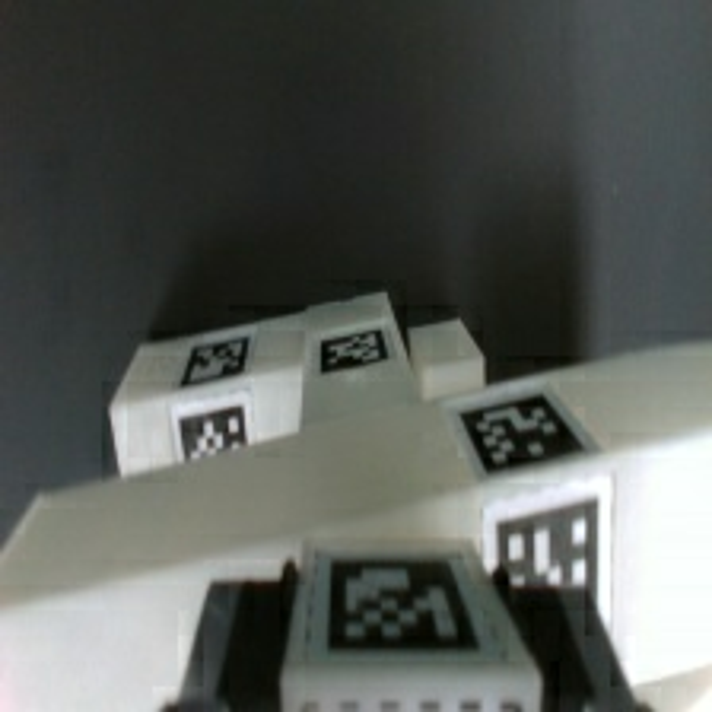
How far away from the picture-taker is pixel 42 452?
7.29 inches

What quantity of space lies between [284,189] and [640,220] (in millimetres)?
132

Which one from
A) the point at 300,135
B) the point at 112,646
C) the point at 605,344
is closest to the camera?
the point at 112,646

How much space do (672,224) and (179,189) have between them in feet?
0.592

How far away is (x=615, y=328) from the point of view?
194 millimetres

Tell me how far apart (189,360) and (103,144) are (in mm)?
51

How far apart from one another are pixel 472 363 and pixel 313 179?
0.216 feet

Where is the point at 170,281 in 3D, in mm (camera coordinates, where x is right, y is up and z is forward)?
(-68, 14, 179)

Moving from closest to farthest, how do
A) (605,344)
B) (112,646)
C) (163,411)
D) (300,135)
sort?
(112,646) < (163,411) < (300,135) < (605,344)

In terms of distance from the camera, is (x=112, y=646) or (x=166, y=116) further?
(x=166, y=116)

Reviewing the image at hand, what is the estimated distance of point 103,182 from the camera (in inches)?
6.77

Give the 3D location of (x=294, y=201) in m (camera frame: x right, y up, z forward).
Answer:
(-0.024, 0.030, 0.178)

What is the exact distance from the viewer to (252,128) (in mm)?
173

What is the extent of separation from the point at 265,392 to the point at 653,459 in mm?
104

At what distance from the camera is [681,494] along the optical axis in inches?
3.65

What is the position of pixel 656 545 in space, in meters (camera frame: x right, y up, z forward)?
(0.055, -0.020, 0.094)

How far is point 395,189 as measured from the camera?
0.590 ft

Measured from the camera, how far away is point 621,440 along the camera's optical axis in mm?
93

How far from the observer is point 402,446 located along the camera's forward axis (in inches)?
4.15

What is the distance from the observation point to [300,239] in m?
0.180

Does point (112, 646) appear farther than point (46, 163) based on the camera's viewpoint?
No

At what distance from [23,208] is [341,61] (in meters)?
0.112

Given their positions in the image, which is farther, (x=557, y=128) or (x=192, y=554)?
(x=557, y=128)
